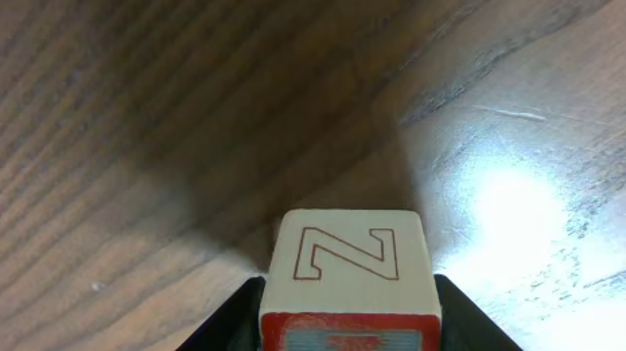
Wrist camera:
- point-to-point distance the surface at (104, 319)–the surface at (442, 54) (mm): 108
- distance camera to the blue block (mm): Not in frame.
